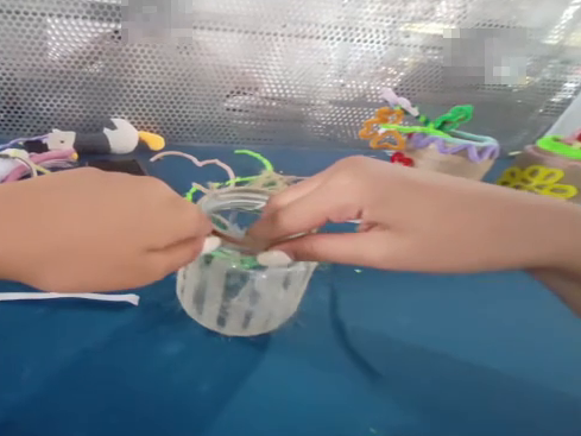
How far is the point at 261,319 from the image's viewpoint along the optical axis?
25.0 cm

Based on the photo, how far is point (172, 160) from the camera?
549 millimetres

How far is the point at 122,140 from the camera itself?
0.511 metres

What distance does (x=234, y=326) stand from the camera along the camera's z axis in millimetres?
250

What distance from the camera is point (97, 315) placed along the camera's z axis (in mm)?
254

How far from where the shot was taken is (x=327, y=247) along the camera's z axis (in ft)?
0.626

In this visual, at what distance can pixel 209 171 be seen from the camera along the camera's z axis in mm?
537
